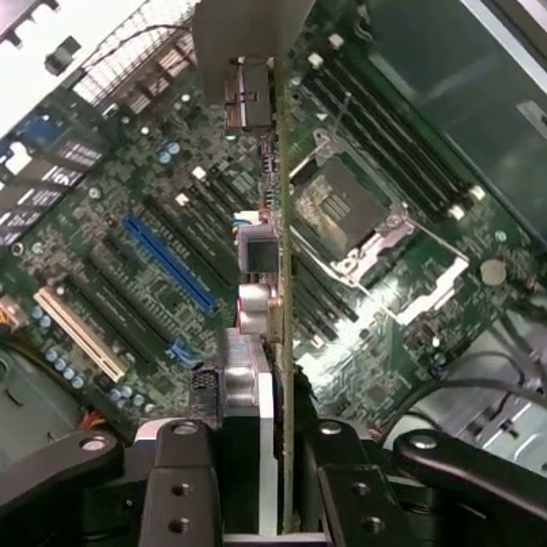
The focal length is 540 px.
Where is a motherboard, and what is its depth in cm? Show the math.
Position in the image: (407, 260)
Endpoints: (96, 410), (410, 108)
Span in pixels = √((410 - 96)² + (410 - 108)²) = 436 px
Actual span ≈ 31.2 cm
Depth = focal length × actual span / span in pixels = 540 × 31.2 / 436 = 38.6 cm
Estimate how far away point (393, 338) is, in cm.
39.3
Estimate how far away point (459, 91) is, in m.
0.322
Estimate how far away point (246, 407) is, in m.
0.115
